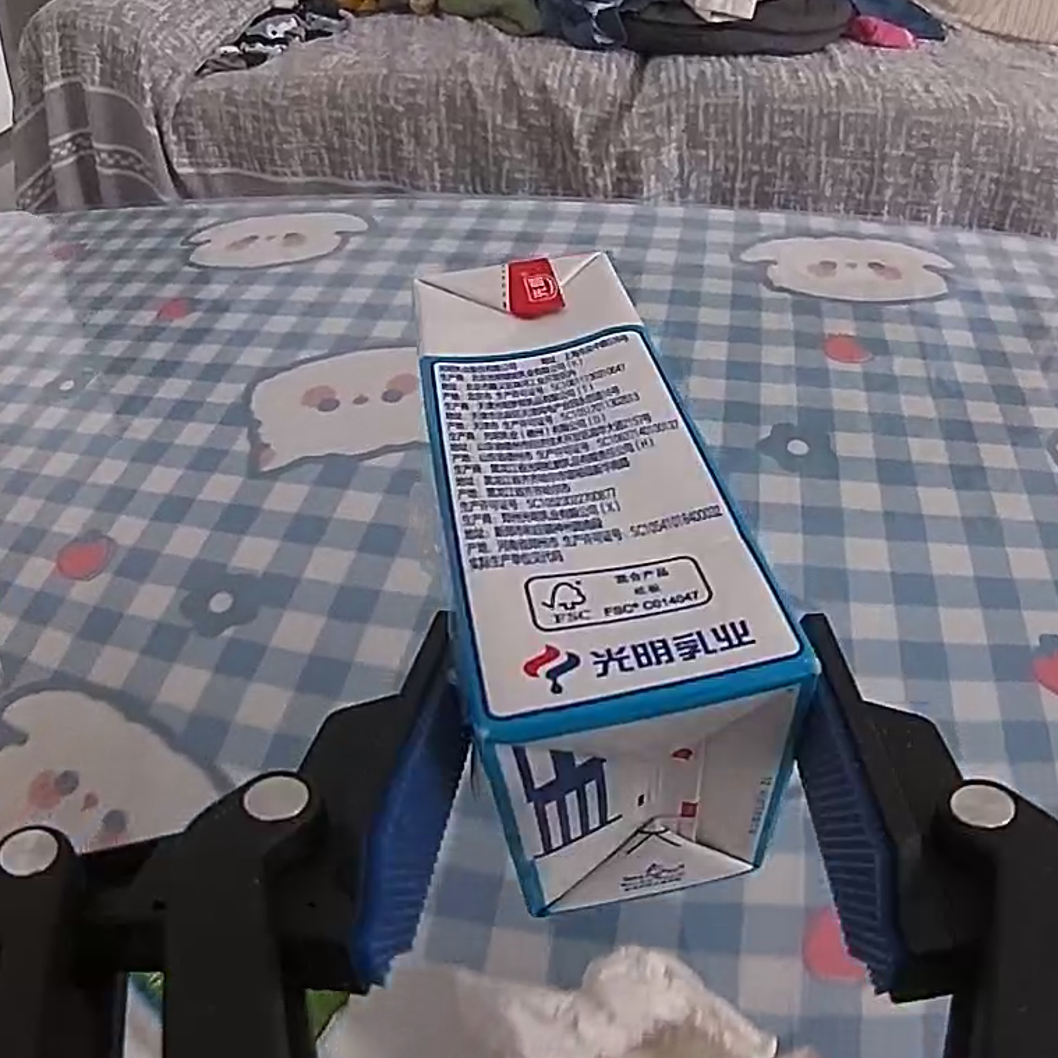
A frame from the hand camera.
2 cm wide hole, the milk carton located at (636, 673) pass or not
Answer yes or no.
no
Report the depth value at the milk carton located at (636, 673).
~9.6 cm
